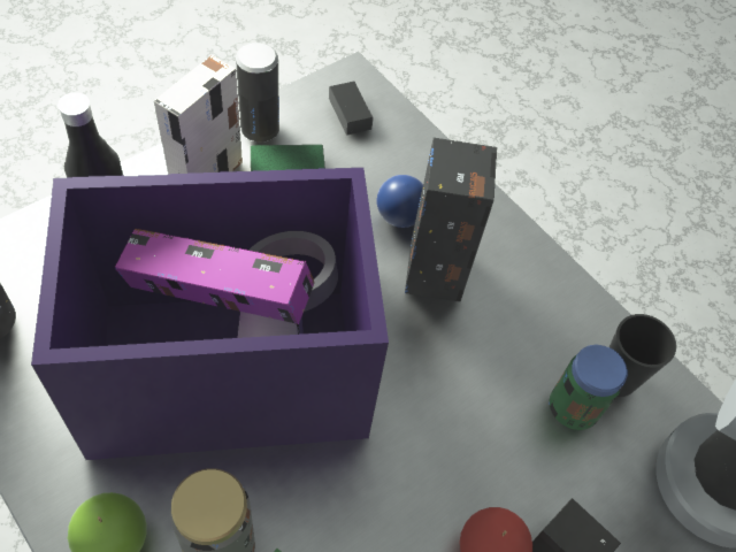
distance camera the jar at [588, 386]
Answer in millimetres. Close to 851mm.
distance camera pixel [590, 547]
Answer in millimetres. Close to 795mm.
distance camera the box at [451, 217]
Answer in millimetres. Close to 878mm.
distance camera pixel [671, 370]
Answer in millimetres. Close to 983mm.
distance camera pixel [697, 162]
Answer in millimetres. Close to 2140mm.
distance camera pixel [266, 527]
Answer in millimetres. Close to 845mm.
